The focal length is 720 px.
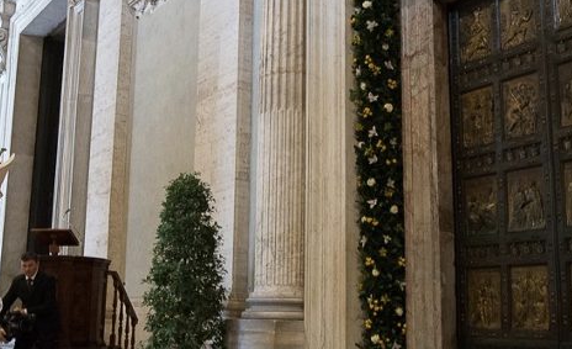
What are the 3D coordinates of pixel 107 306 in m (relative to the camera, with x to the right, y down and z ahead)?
(-1.97, 1.46, 7.84)

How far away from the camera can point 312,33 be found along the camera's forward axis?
6.21 m

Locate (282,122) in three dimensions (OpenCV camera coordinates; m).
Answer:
(-0.03, -0.43, 6.10)

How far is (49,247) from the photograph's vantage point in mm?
8030

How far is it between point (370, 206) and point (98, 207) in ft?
13.5

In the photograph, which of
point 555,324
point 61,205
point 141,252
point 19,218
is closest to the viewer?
point 555,324

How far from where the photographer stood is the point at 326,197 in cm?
583

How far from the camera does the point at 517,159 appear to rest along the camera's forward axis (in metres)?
5.51

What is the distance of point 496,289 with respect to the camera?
5503mm

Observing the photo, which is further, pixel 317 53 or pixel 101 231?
pixel 101 231

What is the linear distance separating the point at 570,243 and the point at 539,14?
5.77 feet

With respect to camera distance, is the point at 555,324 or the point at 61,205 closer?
the point at 555,324

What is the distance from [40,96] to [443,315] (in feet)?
29.8

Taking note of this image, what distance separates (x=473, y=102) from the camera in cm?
591

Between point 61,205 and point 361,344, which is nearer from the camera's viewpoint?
point 361,344

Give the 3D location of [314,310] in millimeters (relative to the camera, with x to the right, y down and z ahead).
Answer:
(226, 1071, 5650)

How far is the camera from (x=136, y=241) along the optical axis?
26.7 feet

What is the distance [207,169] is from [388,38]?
205cm

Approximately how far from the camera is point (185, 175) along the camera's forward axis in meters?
5.91

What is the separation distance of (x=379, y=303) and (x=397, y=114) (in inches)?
62.2

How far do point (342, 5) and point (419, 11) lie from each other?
0.66m

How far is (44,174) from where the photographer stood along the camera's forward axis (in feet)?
39.9

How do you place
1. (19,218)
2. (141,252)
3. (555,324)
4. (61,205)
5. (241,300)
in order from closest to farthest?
(555,324) → (241,300) → (141,252) → (61,205) → (19,218)
